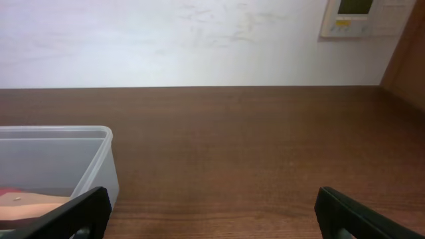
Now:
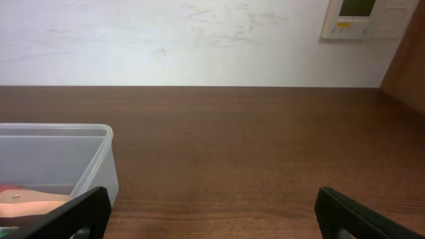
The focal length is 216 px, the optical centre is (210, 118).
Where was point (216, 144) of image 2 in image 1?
[216, 144]
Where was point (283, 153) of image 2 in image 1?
[284, 152]
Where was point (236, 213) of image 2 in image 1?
[236, 213]
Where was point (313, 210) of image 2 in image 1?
[313, 210]
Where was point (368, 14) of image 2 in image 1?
[367, 12]
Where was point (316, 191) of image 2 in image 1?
[316, 190]
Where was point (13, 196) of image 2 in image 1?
[14, 199]
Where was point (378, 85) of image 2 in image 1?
[378, 83]
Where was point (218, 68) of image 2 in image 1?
[217, 68]
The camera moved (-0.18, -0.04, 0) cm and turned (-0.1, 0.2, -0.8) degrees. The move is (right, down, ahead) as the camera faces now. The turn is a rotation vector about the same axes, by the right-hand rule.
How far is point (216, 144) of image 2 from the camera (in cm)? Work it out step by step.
In image 1: (216, 144)
Lens distortion: small
Corrected for the turn = (216, 144) rotated by (0.1, -0.2, 0.8) degrees = (215, 144)
Disparity in x = 215 - 216 = -1 px, too small to triangulate
Depth by eye ≈ 40.0 cm
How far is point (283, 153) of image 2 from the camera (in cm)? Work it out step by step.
In image 1: (284, 152)
Lens distortion: small
Corrected for the turn = (284, 152) rotated by (0.1, -0.2, 0.8) degrees = (283, 153)
Disparity in x = 283 - 283 = 0 px, too small to triangulate
Depth by eye ≈ 38.1 cm
